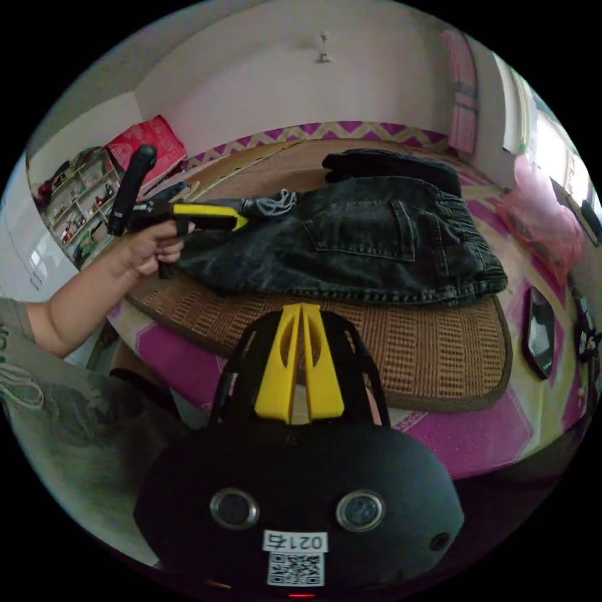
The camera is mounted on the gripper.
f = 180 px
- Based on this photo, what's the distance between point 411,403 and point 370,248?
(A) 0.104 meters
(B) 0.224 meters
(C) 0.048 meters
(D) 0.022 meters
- (B)
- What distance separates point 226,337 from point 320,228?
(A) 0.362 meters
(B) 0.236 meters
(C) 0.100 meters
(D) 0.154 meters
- (B)
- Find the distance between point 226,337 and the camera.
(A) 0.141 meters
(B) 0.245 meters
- (B)
